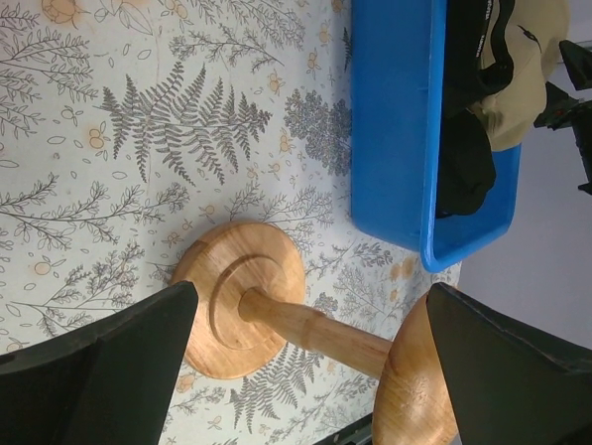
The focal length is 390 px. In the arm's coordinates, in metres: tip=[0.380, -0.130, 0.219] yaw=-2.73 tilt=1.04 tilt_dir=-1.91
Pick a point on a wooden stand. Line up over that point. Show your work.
Wooden stand: at (297, 329)
Going straight down, the gripper lands at: (99, 229)
Offset right in the picture ≈ 0.102 m
Offset up in the picture ≈ -0.082 m
Picture right, in the arm's axes = (cos(yaw), sin(yaw)) = (cos(-2.73), sin(-2.73)) = (-0.916, -0.400)
Picture up, in the arm's axes = (-sin(yaw), cos(yaw)) = (0.400, -0.916)
Move = offset right · picture right + offset up · picture up = 0.102 · (-0.916, -0.400) + (-0.082) · (0.400, -0.916) = (-0.126, 0.034) m
Goal = tip + move = (0.380, -0.130) + (-0.126, 0.034) = (0.254, -0.096) m
Distance to move = √((-0.126)² + 0.034²) = 0.131 m
Lined up before moving (within 0.02 m)? 0.131 ≥ 0.02, so no
